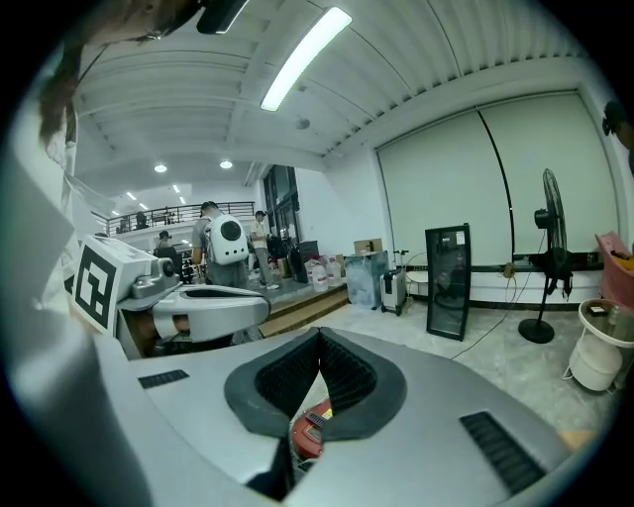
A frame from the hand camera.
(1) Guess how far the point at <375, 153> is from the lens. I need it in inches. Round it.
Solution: 91 in
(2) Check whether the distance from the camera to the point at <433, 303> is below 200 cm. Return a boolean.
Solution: true
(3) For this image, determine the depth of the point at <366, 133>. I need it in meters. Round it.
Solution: 2.12 m
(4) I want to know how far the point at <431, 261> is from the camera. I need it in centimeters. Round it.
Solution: 120 cm
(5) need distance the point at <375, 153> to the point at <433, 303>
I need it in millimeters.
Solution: 2566 mm
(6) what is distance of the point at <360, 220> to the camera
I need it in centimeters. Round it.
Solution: 268 cm
